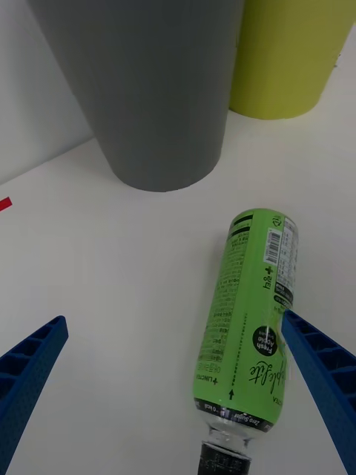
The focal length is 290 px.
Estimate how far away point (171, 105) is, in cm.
26.3
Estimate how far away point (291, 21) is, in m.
0.314
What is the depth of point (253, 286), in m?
0.219
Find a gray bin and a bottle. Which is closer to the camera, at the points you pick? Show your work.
Gray bin: at (157, 94), depth: about 25.1 cm
Bottle: at (241, 367), depth: about 18.8 cm
Compare the depths: 18.8 < 25.1
Closer: bottle
